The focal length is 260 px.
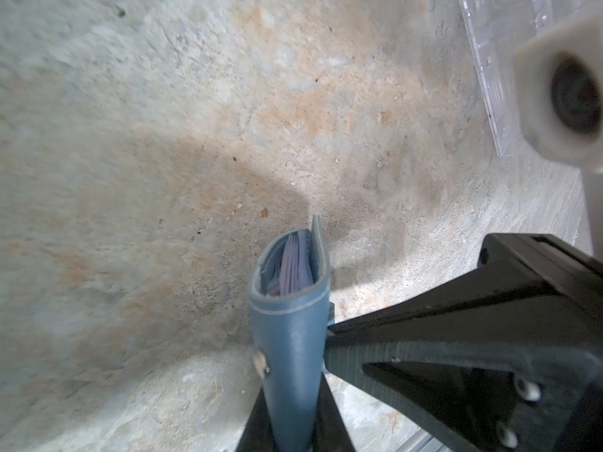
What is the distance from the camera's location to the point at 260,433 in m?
0.062

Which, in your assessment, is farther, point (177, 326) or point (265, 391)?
point (177, 326)

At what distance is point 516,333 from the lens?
0.074 meters

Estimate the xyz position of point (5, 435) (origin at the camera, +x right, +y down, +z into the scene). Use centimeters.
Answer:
(-9.4, 6.2, 7.3)

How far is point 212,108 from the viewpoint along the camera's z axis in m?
0.095

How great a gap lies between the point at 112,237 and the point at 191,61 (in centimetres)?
6.2

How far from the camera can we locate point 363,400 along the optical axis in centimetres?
18.3

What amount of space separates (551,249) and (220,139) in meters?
0.141

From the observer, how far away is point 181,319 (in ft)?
0.325

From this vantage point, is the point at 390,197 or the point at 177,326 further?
the point at 390,197

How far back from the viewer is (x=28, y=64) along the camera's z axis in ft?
0.222

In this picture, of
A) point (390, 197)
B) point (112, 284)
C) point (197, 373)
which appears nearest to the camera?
point (112, 284)

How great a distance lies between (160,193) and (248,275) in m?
0.047

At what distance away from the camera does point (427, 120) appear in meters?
0.170

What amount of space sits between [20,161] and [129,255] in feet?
0.121

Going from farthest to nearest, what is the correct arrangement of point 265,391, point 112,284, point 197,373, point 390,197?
1. point 390,197
2. point 197,373
3. point 112,284
4. point 265,391

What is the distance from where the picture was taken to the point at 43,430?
78 millimetres

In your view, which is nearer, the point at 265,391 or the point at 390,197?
the point at 265,391

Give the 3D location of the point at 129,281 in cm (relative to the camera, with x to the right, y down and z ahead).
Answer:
(-6.1, 1.8, 8.7)

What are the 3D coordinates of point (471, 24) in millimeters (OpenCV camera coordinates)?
(111, -122, 177)

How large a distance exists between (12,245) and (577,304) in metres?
0.165

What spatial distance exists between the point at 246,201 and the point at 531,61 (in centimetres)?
9.6

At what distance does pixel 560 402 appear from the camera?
0.071 meters
